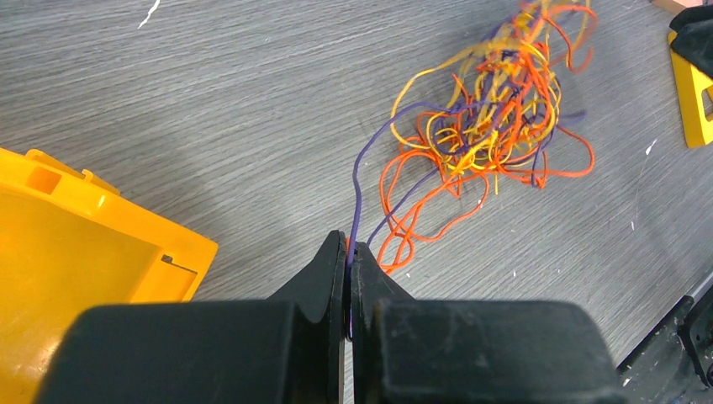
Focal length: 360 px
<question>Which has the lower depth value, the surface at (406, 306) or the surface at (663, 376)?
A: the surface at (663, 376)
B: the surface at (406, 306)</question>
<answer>B</answer>
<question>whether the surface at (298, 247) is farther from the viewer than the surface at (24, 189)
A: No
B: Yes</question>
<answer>B</answer>
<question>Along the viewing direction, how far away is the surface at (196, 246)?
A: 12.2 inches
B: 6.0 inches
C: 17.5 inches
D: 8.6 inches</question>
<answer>B</answer>
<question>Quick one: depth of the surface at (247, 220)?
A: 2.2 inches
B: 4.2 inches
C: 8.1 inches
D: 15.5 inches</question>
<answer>C</answer>
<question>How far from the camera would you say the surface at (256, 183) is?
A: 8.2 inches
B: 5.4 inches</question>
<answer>A</answer>
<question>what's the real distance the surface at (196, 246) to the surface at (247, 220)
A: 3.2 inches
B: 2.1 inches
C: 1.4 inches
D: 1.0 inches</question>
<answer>B</answer>
